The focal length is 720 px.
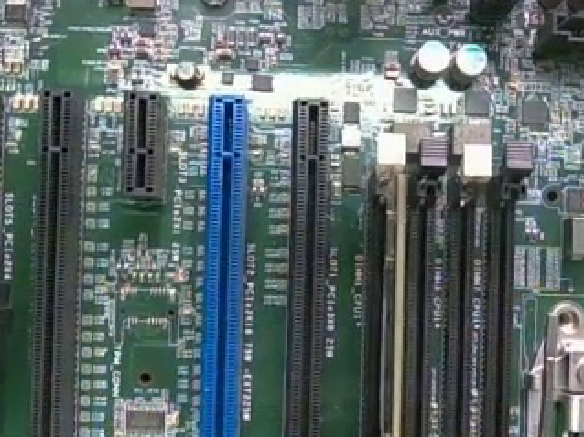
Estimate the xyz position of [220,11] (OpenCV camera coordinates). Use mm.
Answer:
(-18, -53, 190)

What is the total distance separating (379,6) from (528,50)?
41mm

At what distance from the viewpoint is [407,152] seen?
18.0 cm

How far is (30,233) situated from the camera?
7.31 inches

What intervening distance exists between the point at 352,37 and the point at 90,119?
2.76 inches

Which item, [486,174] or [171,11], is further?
[171,11]

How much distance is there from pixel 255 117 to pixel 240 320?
0.170 feet

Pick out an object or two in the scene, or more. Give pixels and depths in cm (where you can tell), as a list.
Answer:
- green motherboard [174,326]: 18.3 cm
- ram [394,364]

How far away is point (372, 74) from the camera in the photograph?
0.19 meters

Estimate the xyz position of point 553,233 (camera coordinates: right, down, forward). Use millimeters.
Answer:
(68, 4, 184)

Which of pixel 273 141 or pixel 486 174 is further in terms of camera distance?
pixel 273 141

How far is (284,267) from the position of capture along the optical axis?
7.25 inches

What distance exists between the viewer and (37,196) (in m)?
0.18

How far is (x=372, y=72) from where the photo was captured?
18.8cm

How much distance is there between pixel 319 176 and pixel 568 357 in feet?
0.26

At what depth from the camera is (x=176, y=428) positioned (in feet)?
0.59

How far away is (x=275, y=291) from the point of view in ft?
0.60
